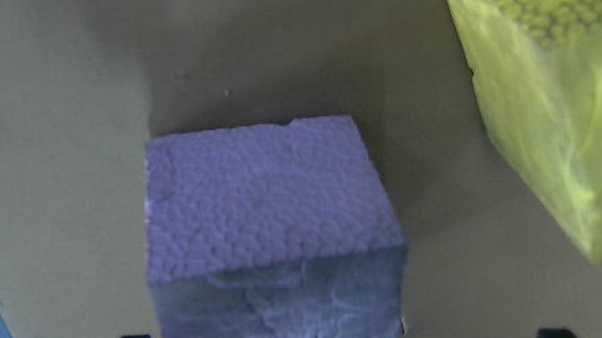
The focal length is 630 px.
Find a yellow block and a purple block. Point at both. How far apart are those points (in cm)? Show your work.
Yellow block: at (597, 66), depth ≈ 11.6 cm
Purple block: at (275, 271), depth ≈ 13.2 cm
Offset in the image plane ≈ 7.3 cm
Depth offset = 13.2 - 11.6 = 1.6 cm
Distance = √(offset in the image plane² + depth offset²) = √(7.3² + 1.6²) = 7.5 cm
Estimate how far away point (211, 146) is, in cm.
17.1
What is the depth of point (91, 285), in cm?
20.2
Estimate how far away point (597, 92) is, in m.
0.119
